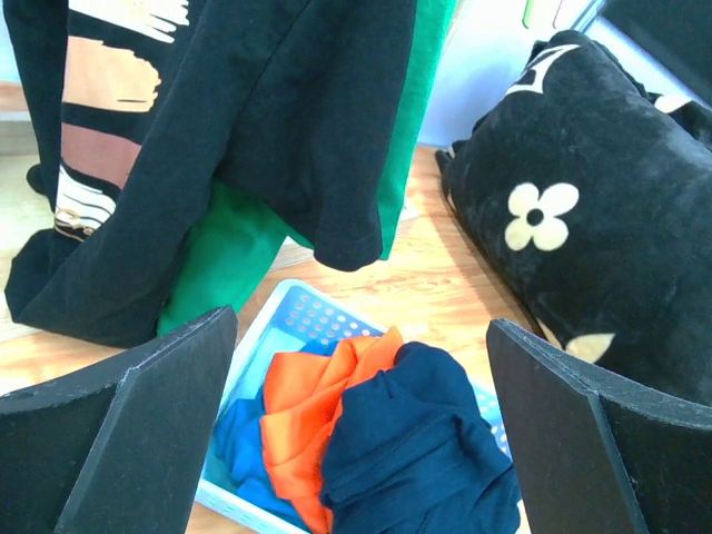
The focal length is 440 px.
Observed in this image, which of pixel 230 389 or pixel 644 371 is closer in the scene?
pixel 230 389

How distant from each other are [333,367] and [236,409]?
9.5 centimetres

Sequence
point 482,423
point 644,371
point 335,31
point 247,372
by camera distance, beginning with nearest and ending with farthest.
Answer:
point 335,31 → point 482,423 → point 247,372 → point 644,371

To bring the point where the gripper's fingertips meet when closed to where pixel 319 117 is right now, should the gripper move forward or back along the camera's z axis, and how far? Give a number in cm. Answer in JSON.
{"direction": "forward", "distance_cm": 7.2}

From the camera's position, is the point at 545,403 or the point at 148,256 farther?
the point at 148,256

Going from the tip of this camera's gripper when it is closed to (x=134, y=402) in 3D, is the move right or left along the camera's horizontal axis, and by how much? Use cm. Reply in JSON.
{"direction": "left", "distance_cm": 4.4}

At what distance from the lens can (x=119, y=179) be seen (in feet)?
1.037

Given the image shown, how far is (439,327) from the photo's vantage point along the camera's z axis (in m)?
0.614

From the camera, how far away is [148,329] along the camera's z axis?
0.368m

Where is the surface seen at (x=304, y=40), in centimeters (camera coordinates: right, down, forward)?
(-2.8, -10.9, 20.4)

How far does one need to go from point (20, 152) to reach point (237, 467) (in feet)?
1.383

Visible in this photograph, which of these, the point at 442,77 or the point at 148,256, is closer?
the point at 148,256

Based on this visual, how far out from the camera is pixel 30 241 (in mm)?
395

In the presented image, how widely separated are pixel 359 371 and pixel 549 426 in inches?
11.51

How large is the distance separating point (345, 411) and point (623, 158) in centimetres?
49.1

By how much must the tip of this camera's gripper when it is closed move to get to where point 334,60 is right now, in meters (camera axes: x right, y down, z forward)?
(-0.013, -0.118, 0.055)

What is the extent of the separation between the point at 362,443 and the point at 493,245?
18.20 inches

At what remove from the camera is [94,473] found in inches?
2.88

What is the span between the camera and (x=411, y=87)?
23.1 cm

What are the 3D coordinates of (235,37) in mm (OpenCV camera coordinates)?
(-61, -112, 206)

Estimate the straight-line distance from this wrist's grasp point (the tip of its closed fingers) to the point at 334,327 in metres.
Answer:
0.324

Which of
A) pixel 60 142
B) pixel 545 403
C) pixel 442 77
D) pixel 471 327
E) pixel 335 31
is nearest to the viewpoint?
pixel 545 403

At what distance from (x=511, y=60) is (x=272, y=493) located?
85.2 cm

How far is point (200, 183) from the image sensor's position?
247 mm

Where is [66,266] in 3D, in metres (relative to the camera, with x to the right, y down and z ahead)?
(-0.206, -0.003, 0.299)

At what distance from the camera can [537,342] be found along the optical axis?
0.117 m

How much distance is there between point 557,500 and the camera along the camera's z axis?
9.5 cm
